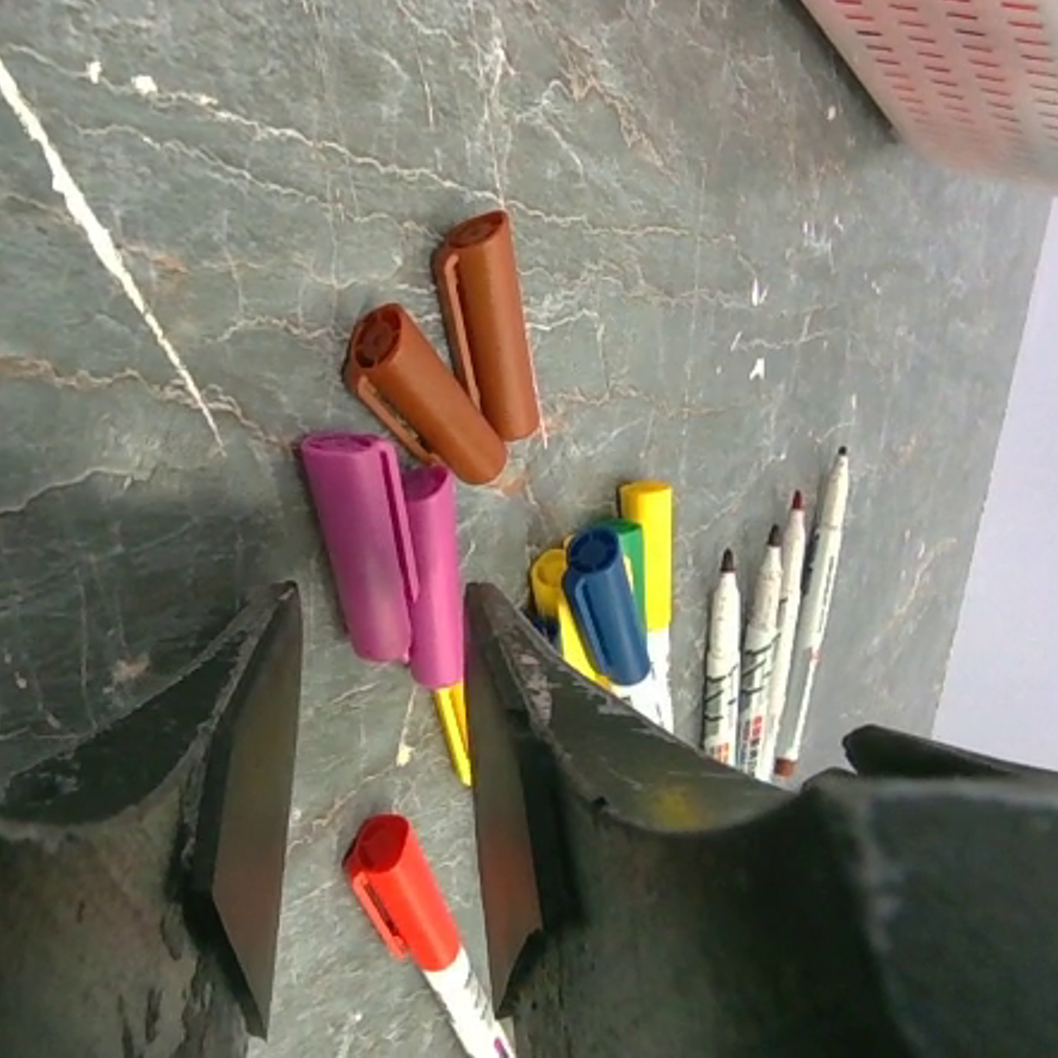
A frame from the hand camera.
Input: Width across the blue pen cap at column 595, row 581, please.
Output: 1.2 cm
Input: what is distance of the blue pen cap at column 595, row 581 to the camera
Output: 18.9 cm
